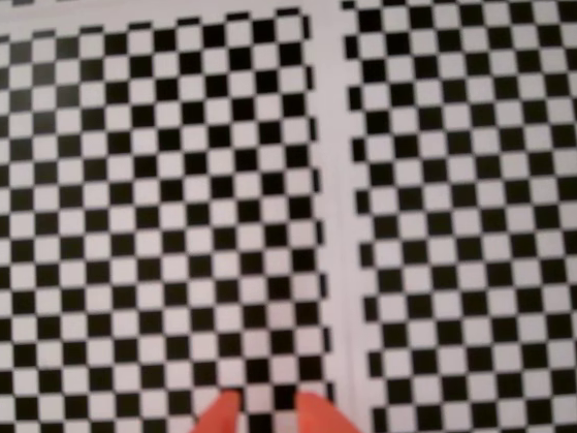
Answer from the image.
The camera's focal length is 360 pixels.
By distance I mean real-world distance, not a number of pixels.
Q1. The point at <73, 408> and the point at <99, 424>: distance?
A1. approximately 0.7cm

Q2. The point at <220, 109> is how far from the camera?
A2. approximately 9.0cm

Q3. What's the z-distance of the point at <5, 158> from the camera?
A3. approximately 8.8cm

Q4. Please give distance of the point at <109, 233> from the point at <306, 301>.
A4. approximately 5.1cm

Q5. From the camera, how far is the point at <306, 301>?
A5. approximately 8.6cm

Q6. Quick check: how far is the point at <46, 136> from the point at <220, 109>?
A6. approximately 4.4cm

